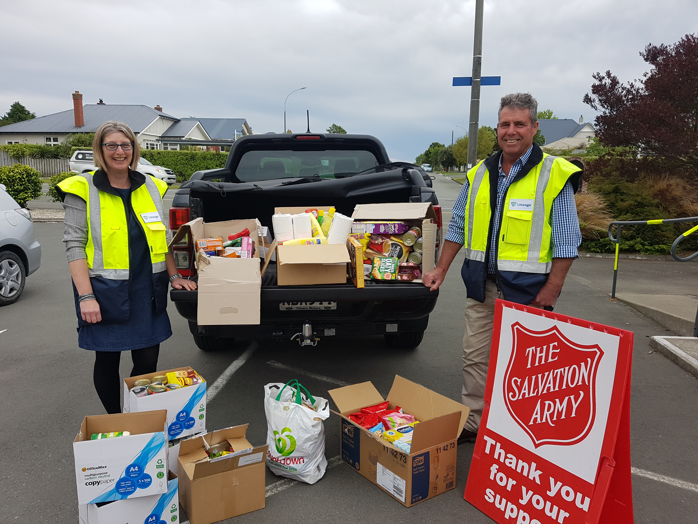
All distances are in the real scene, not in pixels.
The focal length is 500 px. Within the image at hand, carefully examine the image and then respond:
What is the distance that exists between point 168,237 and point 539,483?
2.59 m

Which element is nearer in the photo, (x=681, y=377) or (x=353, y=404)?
(x=353, y=404)

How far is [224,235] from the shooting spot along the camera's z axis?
12.6 ft

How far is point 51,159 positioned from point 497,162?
43.9 m

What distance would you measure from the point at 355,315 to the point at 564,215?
5.38 ft

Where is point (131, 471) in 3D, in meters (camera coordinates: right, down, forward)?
(-1.01, 0.98, 2.33)

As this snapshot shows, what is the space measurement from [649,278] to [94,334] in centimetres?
893

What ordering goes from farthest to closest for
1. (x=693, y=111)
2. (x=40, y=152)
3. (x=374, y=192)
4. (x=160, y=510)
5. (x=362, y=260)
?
(x=40, y=152) → (x=693, y=111) → (x=374, y=192) → (x=362, y=260) → (x=160, y=510)

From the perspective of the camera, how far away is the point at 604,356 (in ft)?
7.43

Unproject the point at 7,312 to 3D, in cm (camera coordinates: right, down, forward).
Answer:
(-438, 64, 641)

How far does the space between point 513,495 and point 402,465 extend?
586 mm

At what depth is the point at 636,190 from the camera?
11734mm

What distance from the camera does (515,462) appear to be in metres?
2.61

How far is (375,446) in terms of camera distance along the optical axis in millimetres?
2885

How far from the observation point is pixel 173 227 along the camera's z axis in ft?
12.3

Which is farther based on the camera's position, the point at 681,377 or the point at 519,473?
the point at 681,377

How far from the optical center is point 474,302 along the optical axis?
10.9 feet

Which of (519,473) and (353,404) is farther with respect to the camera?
(353,404)

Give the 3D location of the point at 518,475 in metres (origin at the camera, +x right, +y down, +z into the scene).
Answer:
(0.87, 1.11, 2.59)

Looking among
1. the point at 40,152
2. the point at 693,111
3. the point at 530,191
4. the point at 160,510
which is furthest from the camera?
the point at 40,152

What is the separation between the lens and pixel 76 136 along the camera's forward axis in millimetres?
43844

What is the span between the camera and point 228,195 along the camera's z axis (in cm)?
412

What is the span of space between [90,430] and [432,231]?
239 centimetres
